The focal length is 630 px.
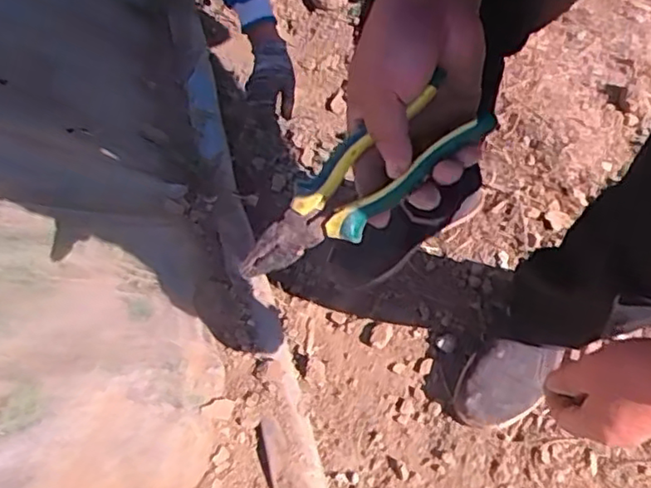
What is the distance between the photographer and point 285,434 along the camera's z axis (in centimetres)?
77.8

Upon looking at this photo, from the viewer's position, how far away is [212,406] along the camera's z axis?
0.787 metres

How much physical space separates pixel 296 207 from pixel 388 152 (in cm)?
7.6

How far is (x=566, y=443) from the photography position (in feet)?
2.537

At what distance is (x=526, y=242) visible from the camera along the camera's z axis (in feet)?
3.072

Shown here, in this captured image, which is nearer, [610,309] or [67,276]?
[610,309]

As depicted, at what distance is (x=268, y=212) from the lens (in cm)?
101.9

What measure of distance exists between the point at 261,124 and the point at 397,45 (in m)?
0.788

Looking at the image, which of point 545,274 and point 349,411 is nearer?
point 545,274

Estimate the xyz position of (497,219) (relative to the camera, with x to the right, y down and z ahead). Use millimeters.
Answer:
(266, -38, 971)

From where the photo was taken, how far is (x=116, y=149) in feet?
3.303

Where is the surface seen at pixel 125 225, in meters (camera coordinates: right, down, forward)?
(-0.290, -0.027, 0.912)

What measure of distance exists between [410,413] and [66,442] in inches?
16.53

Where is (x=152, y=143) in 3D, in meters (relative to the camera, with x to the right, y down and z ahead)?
(-0.291, -0.169, 1.055)

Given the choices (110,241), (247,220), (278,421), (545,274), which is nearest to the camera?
(545,274)

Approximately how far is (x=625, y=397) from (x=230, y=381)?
0.511 metres

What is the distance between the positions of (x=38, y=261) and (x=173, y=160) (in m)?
0.316

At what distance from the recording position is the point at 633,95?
1.067 meters

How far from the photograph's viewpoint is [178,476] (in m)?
0.736

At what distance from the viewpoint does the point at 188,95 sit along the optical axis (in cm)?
114.5

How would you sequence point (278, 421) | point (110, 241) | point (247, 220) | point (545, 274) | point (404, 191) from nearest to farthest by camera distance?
point (404, 191) → point (545, 274) → point (278, 421) → point (110, 241) → point (247, 220)

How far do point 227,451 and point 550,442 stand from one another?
15.70 inches

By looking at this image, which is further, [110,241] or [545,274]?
[110,241]
